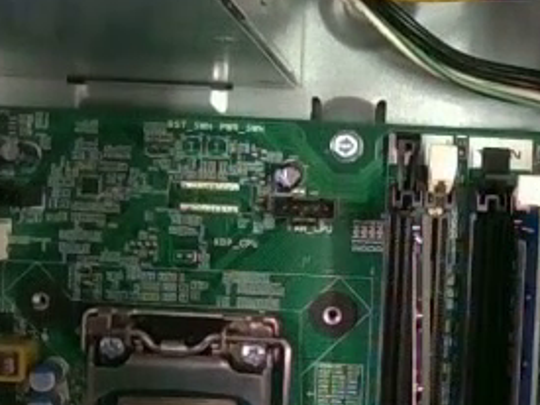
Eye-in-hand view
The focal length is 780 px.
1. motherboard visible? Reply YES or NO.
YES
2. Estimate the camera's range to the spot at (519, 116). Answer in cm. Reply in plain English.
Estimated at 20.0 cm.
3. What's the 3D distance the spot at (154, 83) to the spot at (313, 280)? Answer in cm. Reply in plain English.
Approximately 6.6 cm.
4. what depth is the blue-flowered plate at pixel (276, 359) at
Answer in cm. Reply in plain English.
I can't find the blue-flowered plate in this picture.
